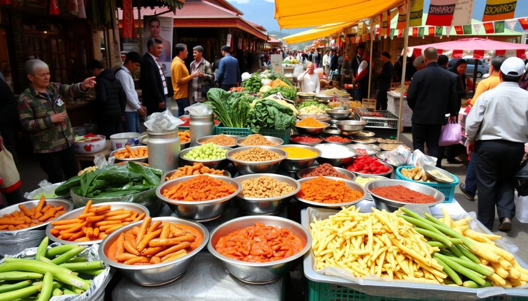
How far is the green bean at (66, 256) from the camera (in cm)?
185.5
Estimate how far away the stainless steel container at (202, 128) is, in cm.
387.5
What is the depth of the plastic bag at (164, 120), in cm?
310.4
